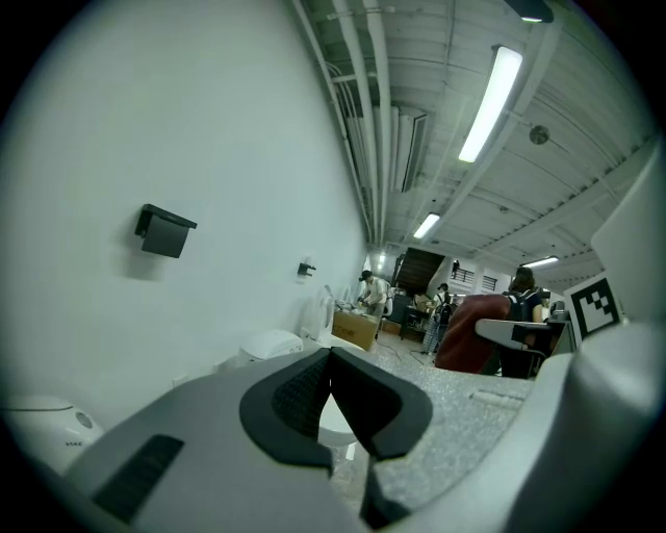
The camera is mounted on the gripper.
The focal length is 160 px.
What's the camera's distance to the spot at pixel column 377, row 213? 303.1 cm
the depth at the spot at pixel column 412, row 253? 444.3 cm
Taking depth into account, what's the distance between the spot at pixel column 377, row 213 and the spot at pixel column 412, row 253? 217.2 cm
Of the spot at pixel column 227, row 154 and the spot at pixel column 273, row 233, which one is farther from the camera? the spot at pixel column 273, row 233
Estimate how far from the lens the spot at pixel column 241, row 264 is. 79.7 cm
